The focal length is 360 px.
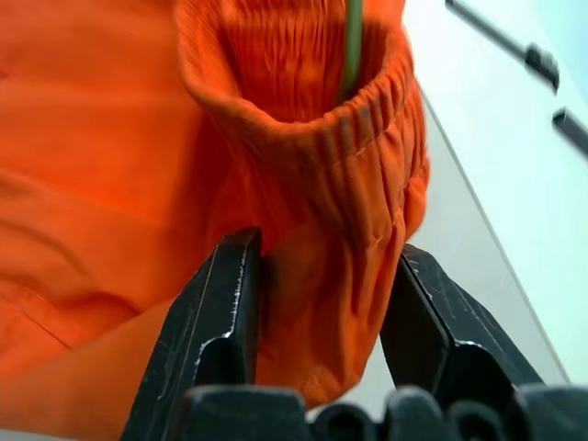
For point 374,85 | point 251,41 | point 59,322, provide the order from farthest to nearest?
1. point 59,322
2. point 251,41
3. point 374,85

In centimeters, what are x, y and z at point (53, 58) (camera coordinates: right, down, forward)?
(-11.1, -7.6, 16.8)

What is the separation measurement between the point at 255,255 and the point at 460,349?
0.146 feet

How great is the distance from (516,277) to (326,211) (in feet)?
1.096

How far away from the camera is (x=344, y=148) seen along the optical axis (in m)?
0.060

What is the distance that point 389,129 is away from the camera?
0.063m

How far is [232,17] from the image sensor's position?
8.2cm

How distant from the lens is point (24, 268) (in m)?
0.127

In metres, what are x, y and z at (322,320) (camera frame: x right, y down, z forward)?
(0.007, 0.022, 0.078)

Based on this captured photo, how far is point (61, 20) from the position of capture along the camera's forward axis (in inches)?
6.83

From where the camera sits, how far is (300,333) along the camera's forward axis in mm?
83

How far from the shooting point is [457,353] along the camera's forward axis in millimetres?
61

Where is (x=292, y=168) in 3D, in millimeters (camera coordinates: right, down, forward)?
(1, -9, 64)

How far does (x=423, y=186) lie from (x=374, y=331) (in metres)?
0.035

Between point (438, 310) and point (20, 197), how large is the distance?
0.148m

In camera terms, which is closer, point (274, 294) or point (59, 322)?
point (274, 294)

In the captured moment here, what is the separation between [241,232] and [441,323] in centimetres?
4.8

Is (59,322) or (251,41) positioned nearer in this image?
(251,41)

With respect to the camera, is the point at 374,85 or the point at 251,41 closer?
the point at 374,85

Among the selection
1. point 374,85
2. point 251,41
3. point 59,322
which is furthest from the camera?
point 59,322

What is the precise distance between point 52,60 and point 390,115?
6.91 inches

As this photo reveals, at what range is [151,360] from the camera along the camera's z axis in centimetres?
5.8

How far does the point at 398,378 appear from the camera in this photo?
0.075 metres
